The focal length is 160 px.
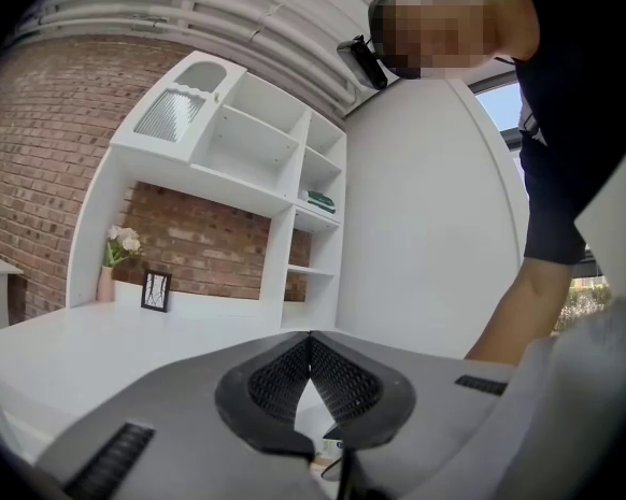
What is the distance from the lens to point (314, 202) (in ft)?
2.476

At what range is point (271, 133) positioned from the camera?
660 millimetres

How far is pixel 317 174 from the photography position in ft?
3.117

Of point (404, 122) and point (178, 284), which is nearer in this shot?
point (178, 284)

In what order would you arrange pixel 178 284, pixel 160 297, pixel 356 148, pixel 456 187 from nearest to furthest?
pixel 160 297 → pixel 178 284 → pixel 456 187 → pixel 356 148

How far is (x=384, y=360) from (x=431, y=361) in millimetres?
21

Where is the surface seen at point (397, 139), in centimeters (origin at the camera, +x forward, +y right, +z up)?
(100.9, 64.3, 83.6)

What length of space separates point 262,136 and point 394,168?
2.898 feet

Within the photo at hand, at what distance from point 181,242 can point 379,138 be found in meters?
1.570

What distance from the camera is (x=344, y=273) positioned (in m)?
1.189

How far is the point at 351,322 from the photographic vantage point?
104.6 cm

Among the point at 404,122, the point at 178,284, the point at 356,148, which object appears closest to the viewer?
the point at 178,284

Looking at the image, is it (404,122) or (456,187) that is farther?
(404,122)

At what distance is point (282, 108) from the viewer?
0.789m

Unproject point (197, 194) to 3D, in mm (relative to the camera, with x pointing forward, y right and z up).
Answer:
(615, -519, 252)

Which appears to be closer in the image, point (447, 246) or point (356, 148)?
point (447, 246)

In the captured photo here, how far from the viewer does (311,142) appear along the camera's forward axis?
1045 mm

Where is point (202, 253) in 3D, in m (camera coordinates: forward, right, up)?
(0.699, -0.536, -0.017)

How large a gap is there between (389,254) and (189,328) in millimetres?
1060

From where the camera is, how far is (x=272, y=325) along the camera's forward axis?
1.993 ft

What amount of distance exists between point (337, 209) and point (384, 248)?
1.321 feet

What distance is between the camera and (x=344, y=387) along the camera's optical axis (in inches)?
2.59

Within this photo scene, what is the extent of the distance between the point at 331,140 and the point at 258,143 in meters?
0.554
